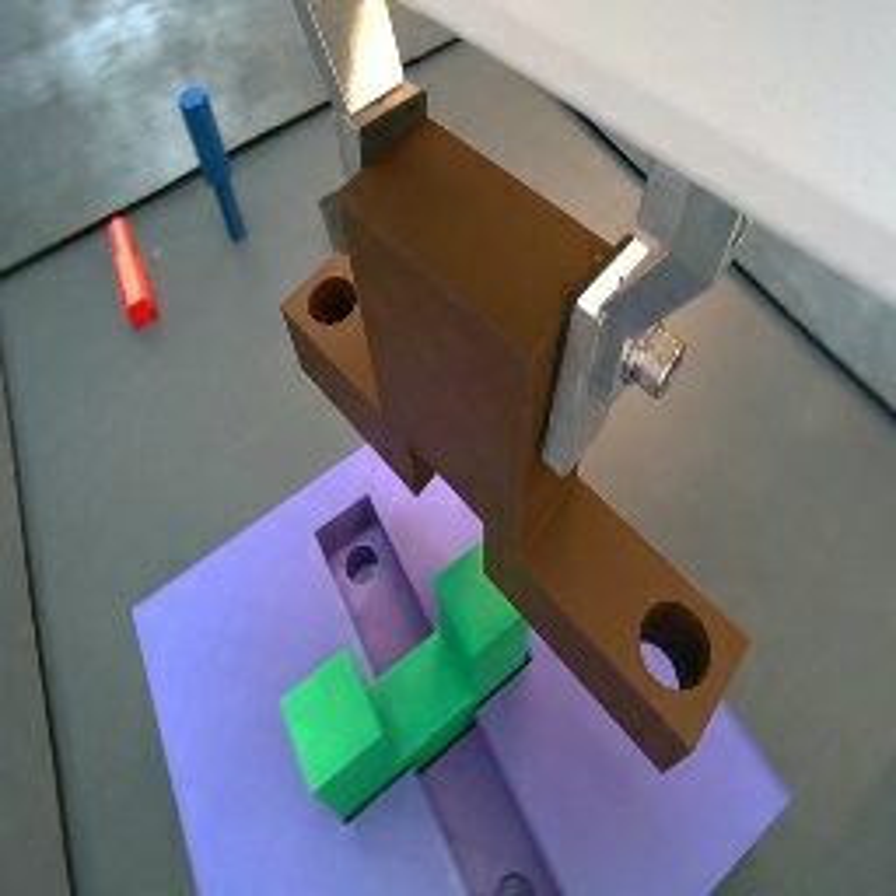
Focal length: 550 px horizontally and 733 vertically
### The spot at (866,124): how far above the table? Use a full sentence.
The spot at (866,124) is 11.3 inches above the table.

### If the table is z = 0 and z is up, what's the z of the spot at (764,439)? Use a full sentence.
Measured up from the table, the spot at (764,439) is at 0.0 inches.

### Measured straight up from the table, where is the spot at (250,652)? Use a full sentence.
The spot at (250,652) is 2.1 inches above the table.

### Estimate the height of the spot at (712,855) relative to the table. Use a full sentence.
Relative to the table, the height of the spot at (712,855) is 2.1 inches.

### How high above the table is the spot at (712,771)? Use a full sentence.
The spot at (712,771) is 2.1 inches above the table.

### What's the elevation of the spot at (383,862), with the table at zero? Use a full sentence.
Measured up from the table, the spot at (383,862) is at 2.1 inches.

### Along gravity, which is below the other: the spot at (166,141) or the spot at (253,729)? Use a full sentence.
Of the spot at (166,141) and the spot at (253,729), the spot at (166,141) is lower.

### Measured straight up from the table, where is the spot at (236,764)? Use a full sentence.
The spot at (236,764) is 2.1 inches above the table.

